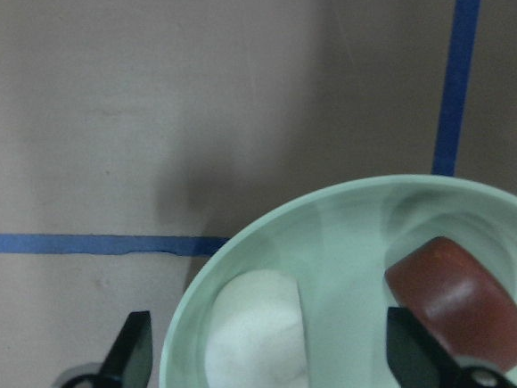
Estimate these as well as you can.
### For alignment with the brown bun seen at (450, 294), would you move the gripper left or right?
Right.

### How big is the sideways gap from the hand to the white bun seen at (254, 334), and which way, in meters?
0.005m left.

